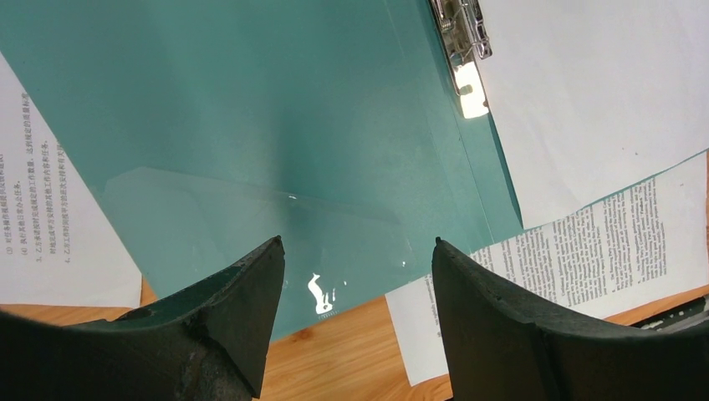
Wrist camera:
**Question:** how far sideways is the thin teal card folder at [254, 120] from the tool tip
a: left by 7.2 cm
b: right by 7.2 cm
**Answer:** a

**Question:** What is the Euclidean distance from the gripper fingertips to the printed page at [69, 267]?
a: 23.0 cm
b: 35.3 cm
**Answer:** a

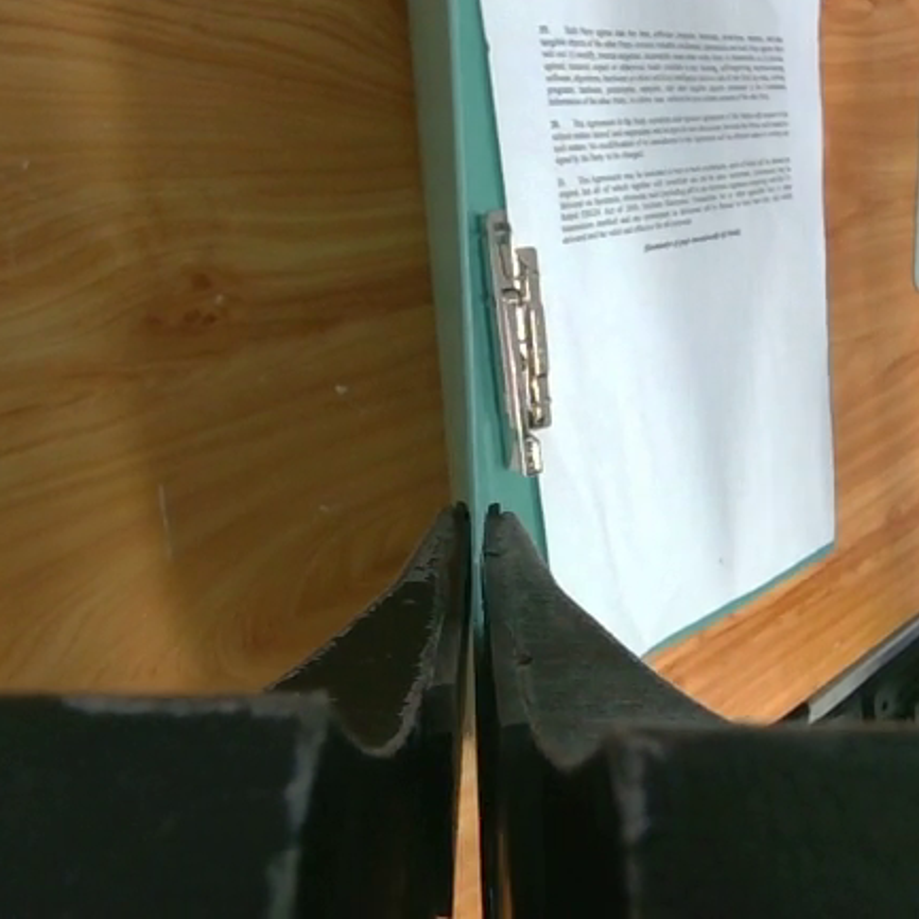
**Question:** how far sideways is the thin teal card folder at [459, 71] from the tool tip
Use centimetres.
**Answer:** left by 0.8 cm

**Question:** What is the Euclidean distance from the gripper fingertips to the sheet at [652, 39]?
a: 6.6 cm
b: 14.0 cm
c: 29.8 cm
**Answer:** c

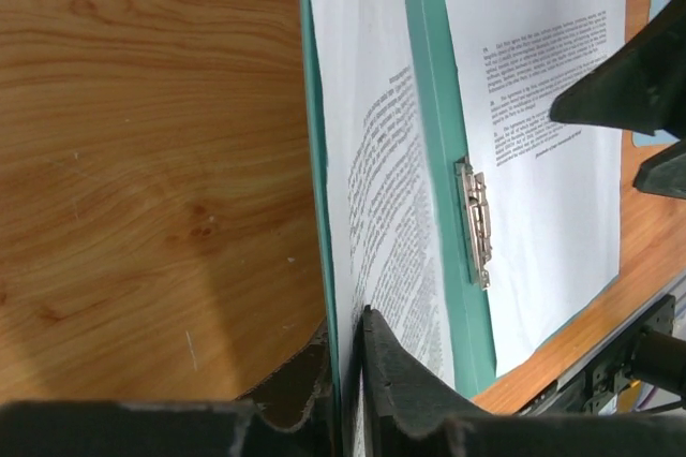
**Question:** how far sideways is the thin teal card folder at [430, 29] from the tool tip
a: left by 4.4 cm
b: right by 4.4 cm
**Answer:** b

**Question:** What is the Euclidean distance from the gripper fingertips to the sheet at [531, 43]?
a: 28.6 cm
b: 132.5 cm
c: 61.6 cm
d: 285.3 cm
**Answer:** a

